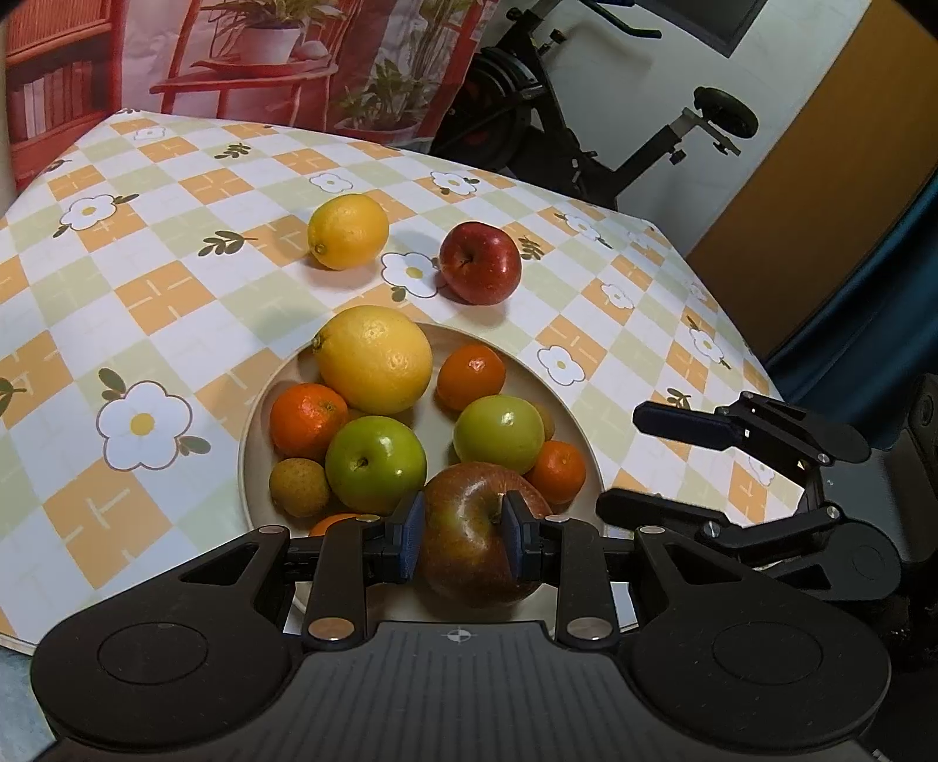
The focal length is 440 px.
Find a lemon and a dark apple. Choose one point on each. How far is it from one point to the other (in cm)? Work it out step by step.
Lemon: pixel (373, 353), depth ≈ 20.3 cm
Dark apple: pixel (464, 562), depth ≈ 14.9 cm
Difference across the image ≈ 9.0 cm
Depth difference = 20.3 - 14.9 = 5.4 cm
Total distance = sqrt(difference across the image^2 + depth difference^2) = sqrt(9.0^2 + 5.4^2) = 10.5 cm
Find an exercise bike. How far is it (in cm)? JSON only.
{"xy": [486, 131], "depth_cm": 126.3}
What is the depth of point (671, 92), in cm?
108.1
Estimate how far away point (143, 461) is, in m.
0.177
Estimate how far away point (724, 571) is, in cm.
6.8
